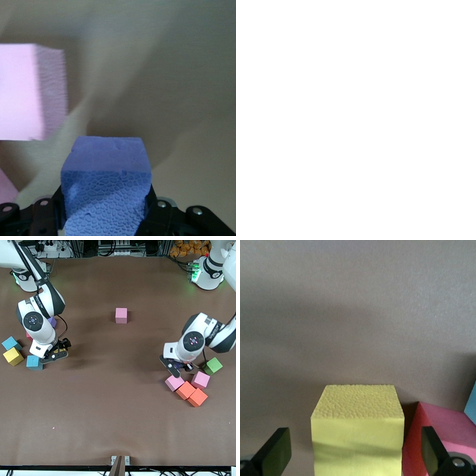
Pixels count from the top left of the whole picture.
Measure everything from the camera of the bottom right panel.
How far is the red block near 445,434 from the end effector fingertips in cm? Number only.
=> 6.3
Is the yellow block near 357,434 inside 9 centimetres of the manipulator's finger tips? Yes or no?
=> yes
